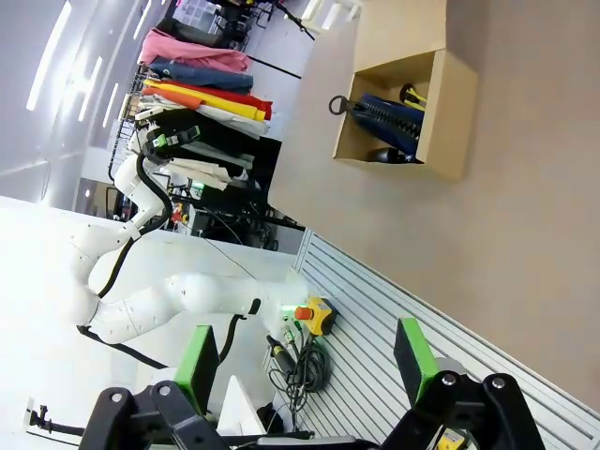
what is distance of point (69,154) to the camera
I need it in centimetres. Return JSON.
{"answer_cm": 414.8}

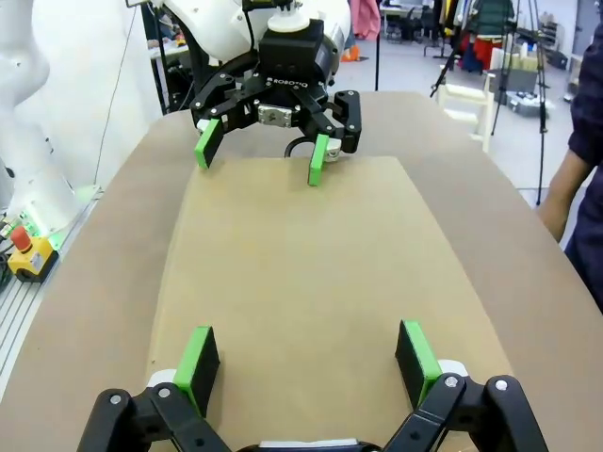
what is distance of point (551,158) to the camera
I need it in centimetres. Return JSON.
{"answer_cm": 213.4}

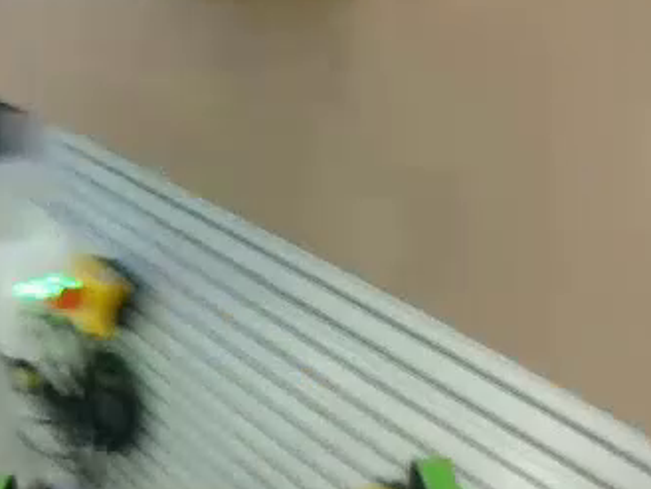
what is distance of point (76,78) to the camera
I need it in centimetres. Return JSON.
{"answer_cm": 71.3}

